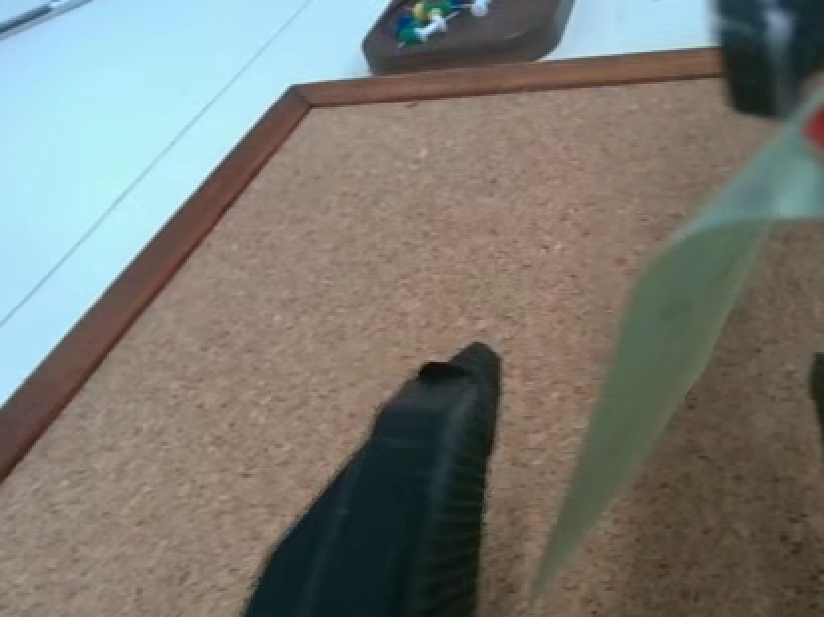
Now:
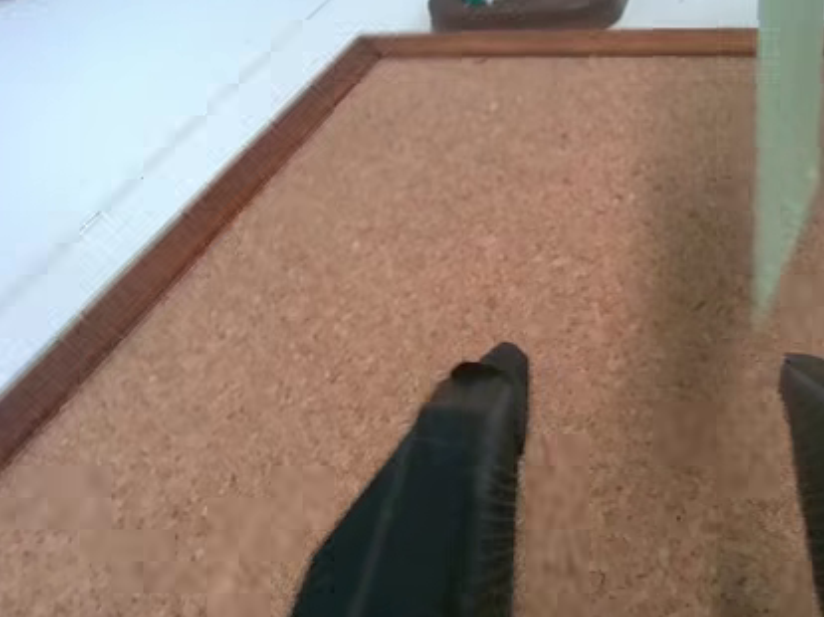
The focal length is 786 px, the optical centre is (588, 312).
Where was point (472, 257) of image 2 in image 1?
[394, 325]
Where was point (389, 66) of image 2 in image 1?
[319, 117]
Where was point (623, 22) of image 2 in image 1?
[559, 51]
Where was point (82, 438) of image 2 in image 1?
out of view
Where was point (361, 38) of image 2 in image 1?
[292, 89]
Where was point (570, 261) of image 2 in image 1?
[494, 323]
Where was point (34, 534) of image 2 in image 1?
out of view
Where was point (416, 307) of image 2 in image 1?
[335, 385]
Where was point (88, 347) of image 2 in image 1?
[0, 451]
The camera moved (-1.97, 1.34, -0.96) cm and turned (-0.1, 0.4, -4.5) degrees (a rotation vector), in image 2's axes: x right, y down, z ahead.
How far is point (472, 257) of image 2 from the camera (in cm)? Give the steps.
Same point in image 1: (394, 325)
Lens distortion: small
With the camera's turn undone = (394, 325) rotated by (0.1, -0.4, 4.5) degrees = (388, 308)
Disparity in x = 388 - 472 = -84 px
Pixels from centre = 388 - 588 = -200 px
Depth = (focal length · move right - pixels from centre · move ahead) / disparity = (786 · (-1.97) - (-200) · (-0.96)) / (-84) = (-1548.42 - 192) / (-84) = -1740.42 / (-84) = 20.7 cm
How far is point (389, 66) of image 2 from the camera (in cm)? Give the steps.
Same point in image 1: (319, 117)
Lens distortion: small
With the camera's turn undone = (319, 117) rotated by (0.1, -0.4, 4.5) degrees = (329, 94)
Disparity in x = 329 - 389 = -60 px
Pixels from centre = 329 - 588 = -259 px
Depth = (focal length · move right - pixels from centre · move ahead) / disparity = (786 · (-1.97) - (-259) · (-0.96)) / (-60) = (-1548.42 - 248.64) / (-60) = -1797.06 / (-60) = 30.0 cm
